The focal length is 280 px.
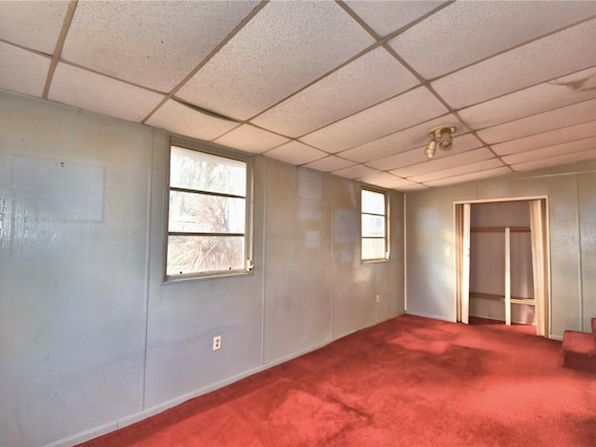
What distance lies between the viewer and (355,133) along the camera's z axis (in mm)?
2497

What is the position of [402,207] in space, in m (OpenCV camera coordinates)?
(2.00, -0.31, 5.48)

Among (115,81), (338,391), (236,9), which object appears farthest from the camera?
(338,391)

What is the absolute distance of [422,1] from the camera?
1130mm

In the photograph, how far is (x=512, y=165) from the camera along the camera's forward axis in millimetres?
3770

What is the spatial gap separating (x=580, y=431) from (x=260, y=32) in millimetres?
3303

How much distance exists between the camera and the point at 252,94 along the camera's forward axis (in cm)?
180

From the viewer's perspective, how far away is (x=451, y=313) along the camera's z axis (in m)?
4.94

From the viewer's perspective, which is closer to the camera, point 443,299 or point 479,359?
point 479,359

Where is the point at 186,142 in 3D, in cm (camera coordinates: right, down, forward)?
(-100, -73, 251)

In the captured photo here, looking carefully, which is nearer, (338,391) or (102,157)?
(102,157)

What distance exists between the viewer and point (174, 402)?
2.33 m

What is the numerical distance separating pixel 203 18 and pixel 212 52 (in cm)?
22

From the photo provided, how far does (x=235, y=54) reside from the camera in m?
1.41

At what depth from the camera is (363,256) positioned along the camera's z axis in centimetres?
460

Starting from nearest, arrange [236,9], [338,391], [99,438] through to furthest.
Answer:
[236,9] → [99,438] → [338,391]

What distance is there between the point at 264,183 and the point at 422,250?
3573 millimetres

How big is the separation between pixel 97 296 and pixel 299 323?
2.14 meters

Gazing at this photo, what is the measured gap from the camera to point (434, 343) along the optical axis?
388 centimetres

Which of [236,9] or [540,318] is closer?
[236,9]

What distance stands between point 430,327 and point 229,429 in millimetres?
3654

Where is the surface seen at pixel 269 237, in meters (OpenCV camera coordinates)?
(-0.32, 0.16, 3.10)

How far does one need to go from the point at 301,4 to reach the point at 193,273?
7.08 ft
